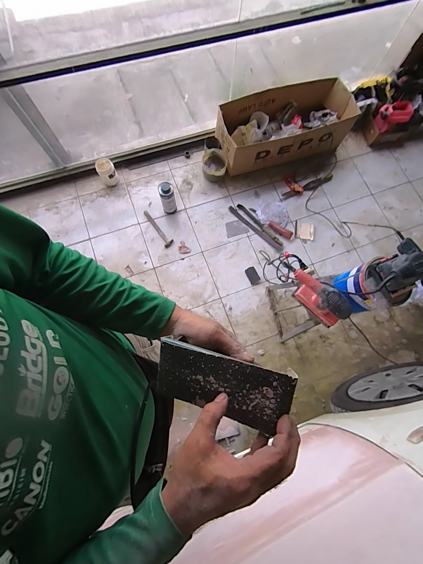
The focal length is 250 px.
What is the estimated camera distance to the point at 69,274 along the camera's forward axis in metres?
0.35

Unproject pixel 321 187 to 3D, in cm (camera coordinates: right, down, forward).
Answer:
(75.3, -64.8, 171.0)

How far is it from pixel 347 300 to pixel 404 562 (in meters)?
0.63

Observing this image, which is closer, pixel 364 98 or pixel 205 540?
pixel 205 540

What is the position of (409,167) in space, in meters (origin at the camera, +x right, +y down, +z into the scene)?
(1.457, -0.844, 1.828)

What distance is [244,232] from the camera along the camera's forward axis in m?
1.61

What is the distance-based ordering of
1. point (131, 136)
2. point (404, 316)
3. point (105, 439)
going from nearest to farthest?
point (105, 439), point (404, 316), point (131, 136)

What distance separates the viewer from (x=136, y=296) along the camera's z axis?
0.38 metres

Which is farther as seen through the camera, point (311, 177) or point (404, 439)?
point (311, 177)

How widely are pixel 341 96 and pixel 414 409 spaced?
1.75 meters

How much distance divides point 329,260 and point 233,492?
159.8 cm

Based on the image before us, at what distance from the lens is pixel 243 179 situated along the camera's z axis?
1668 mm

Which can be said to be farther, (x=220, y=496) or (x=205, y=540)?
(x=205, y=540)

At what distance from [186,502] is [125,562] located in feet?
0.24

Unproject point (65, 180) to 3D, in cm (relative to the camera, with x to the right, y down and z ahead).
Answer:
(-101.3, -70.3, 172.3)

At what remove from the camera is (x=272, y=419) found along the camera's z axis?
0.31 metres

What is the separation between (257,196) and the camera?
5.481 feet

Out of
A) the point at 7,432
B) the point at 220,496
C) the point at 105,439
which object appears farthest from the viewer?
the point at 105,439

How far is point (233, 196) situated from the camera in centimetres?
165.3

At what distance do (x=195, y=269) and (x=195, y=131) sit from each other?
39.20 inches

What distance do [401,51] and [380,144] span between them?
54.0 centimetres

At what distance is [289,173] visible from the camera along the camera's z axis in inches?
66.20

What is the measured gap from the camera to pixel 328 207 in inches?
66.41
